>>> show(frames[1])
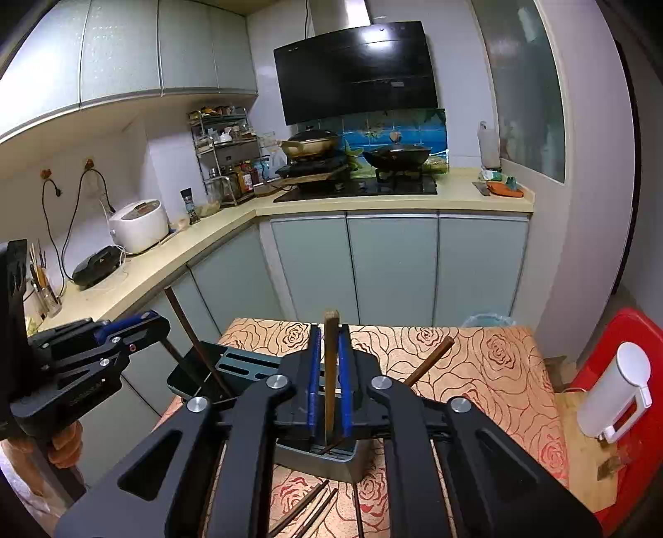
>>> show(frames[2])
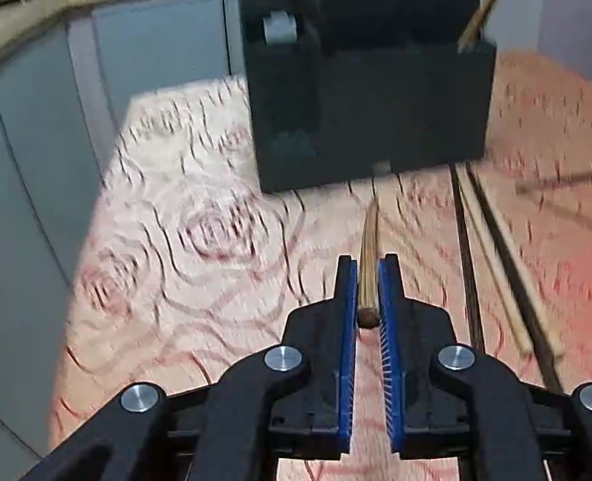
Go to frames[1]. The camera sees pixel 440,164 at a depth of 124.7 centimeters.
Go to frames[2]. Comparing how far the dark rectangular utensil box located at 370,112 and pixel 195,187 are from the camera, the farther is pixel 195,187.
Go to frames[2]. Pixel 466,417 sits 6.7 centimeters from the camera.
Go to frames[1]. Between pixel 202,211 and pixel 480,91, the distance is 163.0 centimeters.
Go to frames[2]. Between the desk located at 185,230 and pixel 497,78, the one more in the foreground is the desk located at 185,230.
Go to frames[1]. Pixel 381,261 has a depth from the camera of 106.4 centimeters.
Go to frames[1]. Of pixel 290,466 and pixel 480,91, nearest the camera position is pixel 290,466.
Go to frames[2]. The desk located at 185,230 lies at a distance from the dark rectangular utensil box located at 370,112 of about 17.4 centimeters.
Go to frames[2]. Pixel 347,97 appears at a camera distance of 33.6 centimeters.
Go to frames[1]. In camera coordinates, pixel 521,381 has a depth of 29.9 centimeters.
